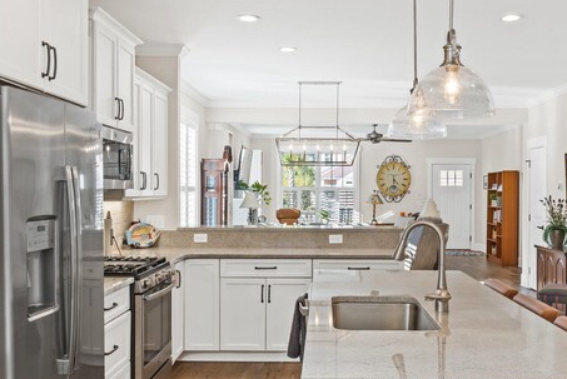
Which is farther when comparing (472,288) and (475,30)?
(475,30)

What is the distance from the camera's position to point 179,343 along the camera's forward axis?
4.59 meters

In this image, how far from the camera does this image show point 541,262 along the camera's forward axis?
680cm

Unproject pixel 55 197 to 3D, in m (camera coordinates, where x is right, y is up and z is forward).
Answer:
(-0.85, -0.03, 2.30)

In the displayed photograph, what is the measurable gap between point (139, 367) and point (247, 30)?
2.69 m

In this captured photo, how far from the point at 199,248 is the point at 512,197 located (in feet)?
20.3

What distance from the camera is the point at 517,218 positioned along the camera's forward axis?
31.9 feet

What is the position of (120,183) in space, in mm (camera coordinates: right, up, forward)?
(-1022, 39, 3857)

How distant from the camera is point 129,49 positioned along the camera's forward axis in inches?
167

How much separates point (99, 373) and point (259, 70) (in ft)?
13.6

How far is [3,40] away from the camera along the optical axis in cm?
225

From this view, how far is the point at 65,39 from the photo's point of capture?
2.81 meters

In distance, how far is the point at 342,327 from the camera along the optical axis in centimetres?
253

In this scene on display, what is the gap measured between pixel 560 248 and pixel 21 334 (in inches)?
242

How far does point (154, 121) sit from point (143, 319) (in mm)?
1925

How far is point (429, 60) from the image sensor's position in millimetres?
5724

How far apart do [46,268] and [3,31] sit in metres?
0.88

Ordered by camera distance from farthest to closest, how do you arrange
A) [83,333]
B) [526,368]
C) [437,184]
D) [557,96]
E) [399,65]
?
[437,184]
[557,96]
[399,65]
[83,333]
[526,368]

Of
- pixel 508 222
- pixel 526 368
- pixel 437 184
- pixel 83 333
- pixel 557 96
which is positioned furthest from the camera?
pixel 437 184

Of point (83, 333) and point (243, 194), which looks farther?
point (243, 194)

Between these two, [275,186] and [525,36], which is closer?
[525,36]

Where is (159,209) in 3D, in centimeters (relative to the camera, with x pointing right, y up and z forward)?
(-108, -18, 532)

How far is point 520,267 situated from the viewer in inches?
379
